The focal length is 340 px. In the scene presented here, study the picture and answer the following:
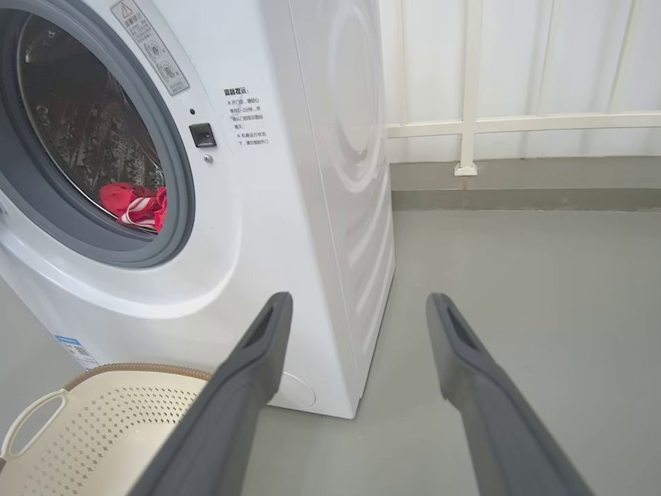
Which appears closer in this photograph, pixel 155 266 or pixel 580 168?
pixel 155 266

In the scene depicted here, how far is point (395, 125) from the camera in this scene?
41.23 inches

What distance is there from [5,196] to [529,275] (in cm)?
95.3

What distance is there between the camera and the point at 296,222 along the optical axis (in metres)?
0.326

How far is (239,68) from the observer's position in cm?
26.0

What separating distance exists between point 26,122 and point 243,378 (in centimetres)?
59.9

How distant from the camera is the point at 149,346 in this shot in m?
0.555

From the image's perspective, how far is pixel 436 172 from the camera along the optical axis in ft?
3.606

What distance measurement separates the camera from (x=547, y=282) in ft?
2.335

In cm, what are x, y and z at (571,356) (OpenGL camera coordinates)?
(41.2, -18.6, -55.2)

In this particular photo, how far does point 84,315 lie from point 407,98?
0.962 meters

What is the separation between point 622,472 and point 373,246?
17.99 inches

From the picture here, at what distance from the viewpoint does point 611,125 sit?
2.882ft

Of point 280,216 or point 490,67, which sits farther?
point 490,67

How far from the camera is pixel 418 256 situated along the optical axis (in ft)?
2.863

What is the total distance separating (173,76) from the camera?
0.298 meters

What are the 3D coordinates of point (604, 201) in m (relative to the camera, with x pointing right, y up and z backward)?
(0.762, 0.129, -0.887)

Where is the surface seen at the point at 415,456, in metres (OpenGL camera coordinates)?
(0.120, -0.295, -0.470)

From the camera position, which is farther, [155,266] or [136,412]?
[136,412]

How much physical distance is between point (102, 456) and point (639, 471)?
78.7 cm

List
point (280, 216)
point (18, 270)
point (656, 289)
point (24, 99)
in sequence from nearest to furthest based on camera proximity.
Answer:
point (280, 216) → point (24, 99) → point (18, 270) → point (656, 289)

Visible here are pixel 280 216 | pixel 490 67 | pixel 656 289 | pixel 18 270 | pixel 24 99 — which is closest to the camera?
pixel 280 216

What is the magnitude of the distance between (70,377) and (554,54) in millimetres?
1412
